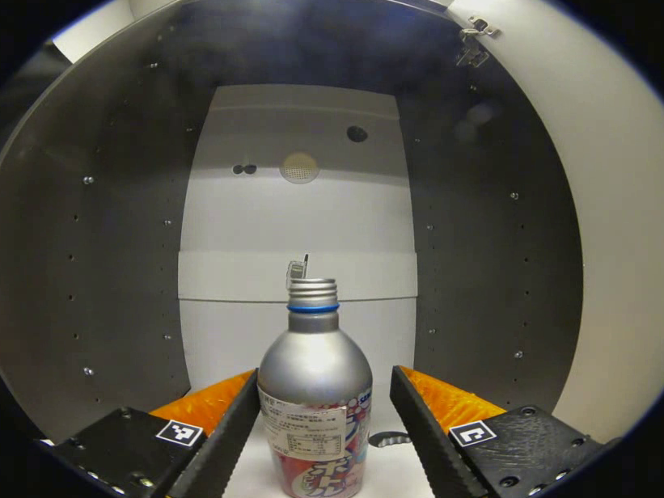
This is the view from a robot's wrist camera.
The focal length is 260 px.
Checking the spot at 428,322 against the spot at 549,238, the one with less depth is the spot at 549,238.
The spot at 306,381 is at a depth of 9.2 centimetres.
From where the picture was taken, the spot at 188,373 is about 28.0 centimetres away.
The distance separating the spot at 428,322 and the spot at 549,238 is roughly 21.3 centimetres.
